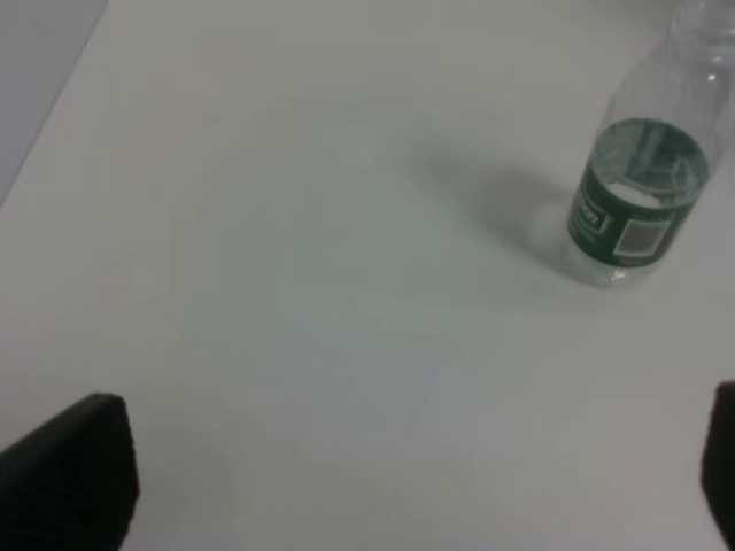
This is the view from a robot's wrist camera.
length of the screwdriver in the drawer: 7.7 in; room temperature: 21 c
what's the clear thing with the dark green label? it's a clear plastic bottle.
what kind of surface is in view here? a plain, pale tabletop
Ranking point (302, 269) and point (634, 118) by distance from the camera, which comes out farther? point (302, 269)
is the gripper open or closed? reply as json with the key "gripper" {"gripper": "open"}
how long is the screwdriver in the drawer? the screwdriver in the drawer is 7.7 in long.
